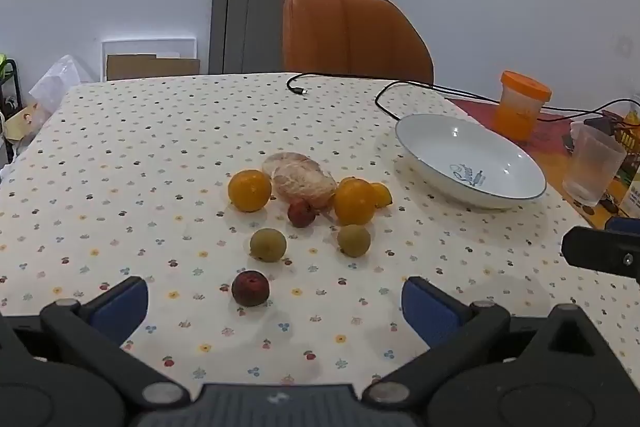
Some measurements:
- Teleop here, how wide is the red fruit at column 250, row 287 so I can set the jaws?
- Measured across, the red fruit at column 250, row 287 comes to 2.6 cm.
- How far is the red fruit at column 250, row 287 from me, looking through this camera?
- The range from the camera to the red fruit at column 250, row 287 is 25.5 cm.
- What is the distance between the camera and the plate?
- The picture puts the plate at a depth of 47.8 cm.
